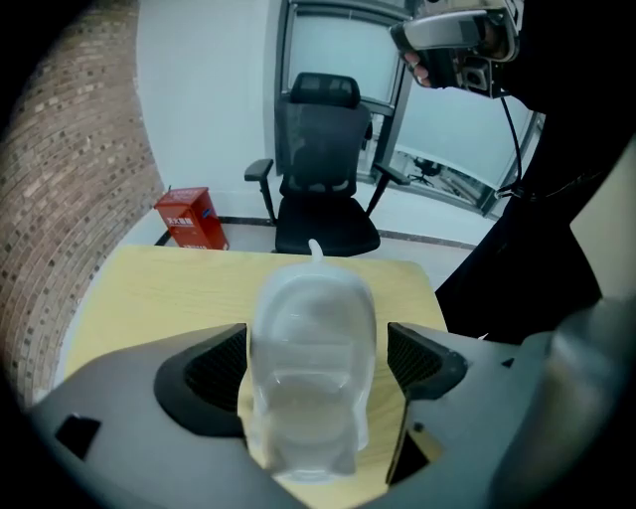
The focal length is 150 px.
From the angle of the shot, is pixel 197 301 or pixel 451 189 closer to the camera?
pixel 197 301

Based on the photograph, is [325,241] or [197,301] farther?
[325,241]

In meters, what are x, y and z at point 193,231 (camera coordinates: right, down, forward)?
(-0.818, -0.133, 0.782)

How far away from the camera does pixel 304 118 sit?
61.0cm

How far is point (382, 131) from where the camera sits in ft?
3.12

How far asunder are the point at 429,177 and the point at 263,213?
5.355 ft

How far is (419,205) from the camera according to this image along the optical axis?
126.1 centimetres

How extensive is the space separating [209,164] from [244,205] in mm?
447

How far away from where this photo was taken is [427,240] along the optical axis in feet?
4.72

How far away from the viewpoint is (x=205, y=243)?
865 millimetres

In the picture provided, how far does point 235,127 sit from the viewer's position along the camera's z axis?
738 millimetres

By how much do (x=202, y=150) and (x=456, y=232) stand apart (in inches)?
101.92

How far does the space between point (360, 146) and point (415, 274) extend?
809mm

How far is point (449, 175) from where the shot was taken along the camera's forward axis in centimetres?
115.0

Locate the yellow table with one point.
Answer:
(159,288)

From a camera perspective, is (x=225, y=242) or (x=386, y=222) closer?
(x=225, y=242)

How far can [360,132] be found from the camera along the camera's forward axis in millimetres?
643

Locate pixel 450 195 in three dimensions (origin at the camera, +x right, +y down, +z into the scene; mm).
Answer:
(1408, -621, 1285)
